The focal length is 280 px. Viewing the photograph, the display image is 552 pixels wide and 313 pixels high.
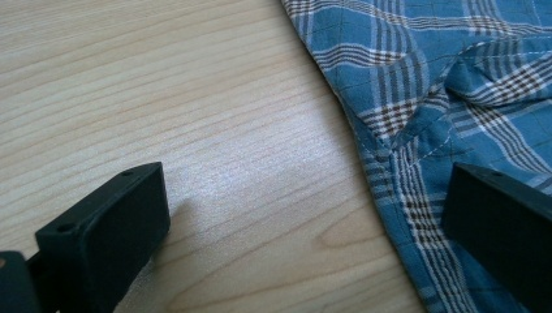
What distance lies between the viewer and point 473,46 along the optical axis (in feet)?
0.37

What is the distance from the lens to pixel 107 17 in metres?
0.14

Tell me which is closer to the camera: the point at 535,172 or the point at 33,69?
the point at 535,172

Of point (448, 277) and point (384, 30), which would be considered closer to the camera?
point (448, 277)

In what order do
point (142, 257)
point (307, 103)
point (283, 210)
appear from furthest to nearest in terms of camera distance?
1. point (307, 103)
2. point (283, 210)
3. point (142, 257)

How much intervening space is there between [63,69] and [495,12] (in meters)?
0.20

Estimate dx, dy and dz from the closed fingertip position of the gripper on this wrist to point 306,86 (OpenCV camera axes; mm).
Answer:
(4, -38, 9)

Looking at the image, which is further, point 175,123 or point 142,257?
point 175,123

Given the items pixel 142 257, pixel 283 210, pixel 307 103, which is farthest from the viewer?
pixel 307 103

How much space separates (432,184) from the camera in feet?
0.32

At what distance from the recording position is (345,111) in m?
0.11

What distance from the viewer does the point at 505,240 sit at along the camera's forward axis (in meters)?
0.07

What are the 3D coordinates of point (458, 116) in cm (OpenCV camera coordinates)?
(7.1, -1.6, 10.9)

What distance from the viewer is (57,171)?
10.5 centimetres

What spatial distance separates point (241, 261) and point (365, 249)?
41 millimetres

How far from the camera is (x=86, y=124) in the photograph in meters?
0.11

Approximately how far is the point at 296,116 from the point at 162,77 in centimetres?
6.2

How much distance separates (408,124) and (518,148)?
4.6 cm

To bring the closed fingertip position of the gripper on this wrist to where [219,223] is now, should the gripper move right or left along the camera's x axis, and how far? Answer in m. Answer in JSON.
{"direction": "left", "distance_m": 0.029}

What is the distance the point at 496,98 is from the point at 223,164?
0.11m

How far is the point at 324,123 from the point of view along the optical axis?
11.4 cm

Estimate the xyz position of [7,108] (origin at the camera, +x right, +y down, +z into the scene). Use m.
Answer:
(-0.112, -0.020, 0.117)

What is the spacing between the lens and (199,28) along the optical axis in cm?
13.9

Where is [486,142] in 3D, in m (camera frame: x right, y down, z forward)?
(0.079, -0.005, 0.106)

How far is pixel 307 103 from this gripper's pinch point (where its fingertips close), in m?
0.03

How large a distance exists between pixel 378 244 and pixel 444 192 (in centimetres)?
3.0

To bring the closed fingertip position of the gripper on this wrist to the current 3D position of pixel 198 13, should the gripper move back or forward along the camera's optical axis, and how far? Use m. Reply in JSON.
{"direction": "forward", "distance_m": 0.030}
